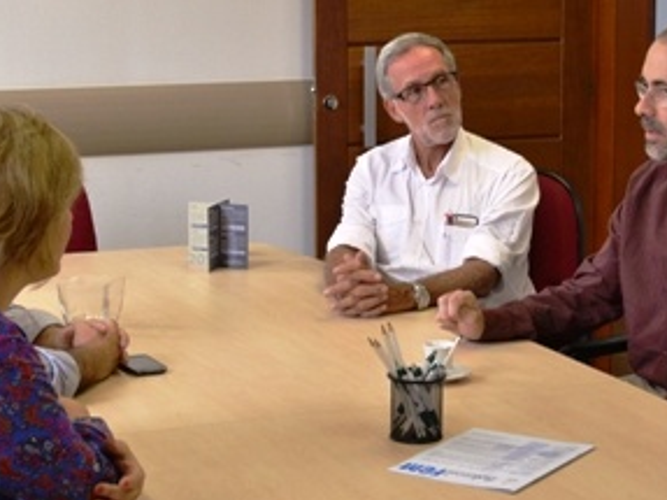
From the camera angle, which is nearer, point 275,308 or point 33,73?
point 275,308

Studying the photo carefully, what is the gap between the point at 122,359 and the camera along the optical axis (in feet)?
10.8

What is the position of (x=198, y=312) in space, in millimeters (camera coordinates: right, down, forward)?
(-291, 135, 3766)

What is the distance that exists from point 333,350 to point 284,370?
178mm

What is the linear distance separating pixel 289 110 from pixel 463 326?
9.24 ft

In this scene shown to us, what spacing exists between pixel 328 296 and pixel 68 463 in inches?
55.9

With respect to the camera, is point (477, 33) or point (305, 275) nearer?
point (305, 275)

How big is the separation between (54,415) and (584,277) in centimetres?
171

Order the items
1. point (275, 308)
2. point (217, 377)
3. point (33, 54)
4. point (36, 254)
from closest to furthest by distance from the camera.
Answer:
point (36, 254), point (217, 377), point (275, 308), point (33, 54)

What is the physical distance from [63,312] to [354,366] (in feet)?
2.29

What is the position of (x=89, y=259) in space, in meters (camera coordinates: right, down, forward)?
(-0.62, 0.02, 4.47)

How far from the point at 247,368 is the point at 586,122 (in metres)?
3.30

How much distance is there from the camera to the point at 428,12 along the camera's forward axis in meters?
6.01

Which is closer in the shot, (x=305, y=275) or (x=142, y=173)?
(x=305, y=275)

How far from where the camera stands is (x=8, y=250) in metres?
2.39

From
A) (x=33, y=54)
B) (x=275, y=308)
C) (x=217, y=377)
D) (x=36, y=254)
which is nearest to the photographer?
(x=36, y=254)

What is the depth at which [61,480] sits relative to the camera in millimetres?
2350

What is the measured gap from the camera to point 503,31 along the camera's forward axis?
613cm

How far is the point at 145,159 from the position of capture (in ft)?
19.7

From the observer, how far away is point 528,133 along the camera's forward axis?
621 centimetres

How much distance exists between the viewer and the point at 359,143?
6008mm

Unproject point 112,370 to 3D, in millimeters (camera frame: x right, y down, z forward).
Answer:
(-411, 225, 3257)

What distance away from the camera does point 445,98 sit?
4.28 m
